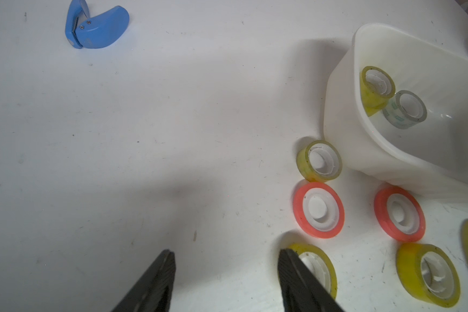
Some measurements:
- Turning the image 90 degrees counterclockwise, in which half would the blue cutter land, top or bottom?
A) bottom
B) top
- A
- Rotate this image 180 degrees: would the blue cutter then appear lower than the yellow tape roll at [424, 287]?
A) yes
B) no
- A
- Which direction, left or right, in the image should the yellow tape roll be carried to place it onto the blue cutter?
A) right
B) left
- B
- Suppose the image is a map with north at the top. Is the yellow tape roll north of the blue cutter?
A) no
B) yes
- A
